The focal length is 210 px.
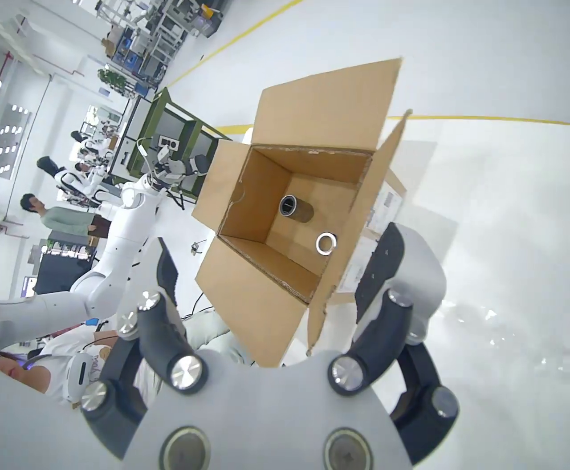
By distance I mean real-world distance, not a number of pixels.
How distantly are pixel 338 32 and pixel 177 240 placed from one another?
101.35 inches

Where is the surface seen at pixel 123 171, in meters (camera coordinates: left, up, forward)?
(1.330, 0.496, 1.826)

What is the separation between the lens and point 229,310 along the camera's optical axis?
0.401 m

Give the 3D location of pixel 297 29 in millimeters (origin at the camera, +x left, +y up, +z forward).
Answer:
(-213, 1881, 1882)

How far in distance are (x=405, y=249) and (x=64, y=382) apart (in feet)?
3.634

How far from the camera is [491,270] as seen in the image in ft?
0.922

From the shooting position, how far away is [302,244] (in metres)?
0.529

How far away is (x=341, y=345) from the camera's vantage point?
1.349 feet

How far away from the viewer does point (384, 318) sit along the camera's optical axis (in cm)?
6.8

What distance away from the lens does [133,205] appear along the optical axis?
584mm

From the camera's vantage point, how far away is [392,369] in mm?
344

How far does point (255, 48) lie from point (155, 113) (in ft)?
5.252

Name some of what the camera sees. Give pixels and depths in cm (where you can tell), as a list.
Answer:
- ring (327,243)
- box (250,192): 53.2 cm
- cylinder (297,209): 49.0 cm

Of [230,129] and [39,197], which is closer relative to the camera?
[230,129]

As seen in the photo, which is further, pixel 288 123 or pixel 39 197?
pixel 39 197

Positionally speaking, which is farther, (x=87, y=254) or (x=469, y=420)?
(x=87, y=254)

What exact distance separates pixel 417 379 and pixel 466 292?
0.335 m

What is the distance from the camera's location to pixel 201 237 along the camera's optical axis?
7.240 ft
